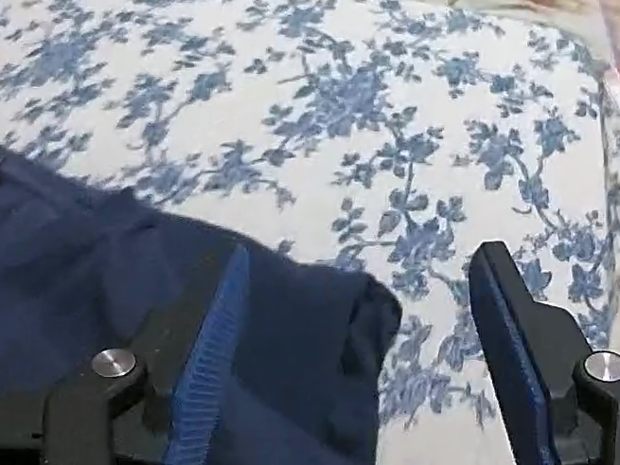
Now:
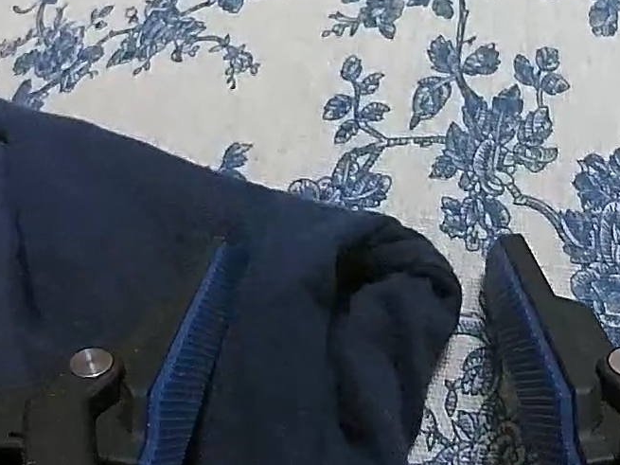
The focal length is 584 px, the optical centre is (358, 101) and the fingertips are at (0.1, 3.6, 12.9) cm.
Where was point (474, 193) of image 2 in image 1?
[409, 270]
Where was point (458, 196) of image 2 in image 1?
[401, 271]
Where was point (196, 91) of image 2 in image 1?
[260, 211]
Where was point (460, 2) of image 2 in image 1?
[409, 168]
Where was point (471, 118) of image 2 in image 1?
[410, 233]
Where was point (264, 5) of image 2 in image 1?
[296, 164]
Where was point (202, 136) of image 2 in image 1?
[266, 235]
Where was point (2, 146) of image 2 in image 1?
[158, 231]
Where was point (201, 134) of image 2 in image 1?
[265, 234]
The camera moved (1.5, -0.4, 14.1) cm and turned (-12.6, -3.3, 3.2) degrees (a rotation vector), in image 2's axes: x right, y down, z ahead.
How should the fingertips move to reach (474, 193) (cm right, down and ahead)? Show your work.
Match in image 1: (409, 270)
Lens distortion: too large to triangulate
Estimated depth: about 13.9 cm
Right of the camera = (x - centre x) * depth / focal length = (474 - 358) * 13.9 / 584 = 2.8 cm
Down from the camera = (y - centre y) * depth / focal length = (193 - 101) * 13.9 / 584 = 2.2 cm
Offset = (right, down, depth) - fingertips = (2.8, 2.2, 13.9) - (0.1, 3.6, 12.9) = (2.7, -1.4, 1.0) cm
Would the fingertips close on that exact spot? maybe
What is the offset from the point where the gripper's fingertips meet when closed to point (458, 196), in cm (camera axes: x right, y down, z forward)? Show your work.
Match in image 1: (401, 271)
Lens distortion: too large to triangulate
Estimated depth: about 13.9 cm
Right of the camera = (x - centre x) * depth / focal length = (458 - 358) * 13.9 / 584 = 2.4 cm
Down from the camera = (y - centre y) * depth / focal length = (196 - 101) * 13.9 / 584 = 2.3 cm
Offset = (right, down, depth) - fingertips = (2.4, 2.3, 13.9) - (0.1, 3.6, 12.9) = (2.3, -1.3, 1.0) cm
Would the fingertips close on that exact spot? maybe
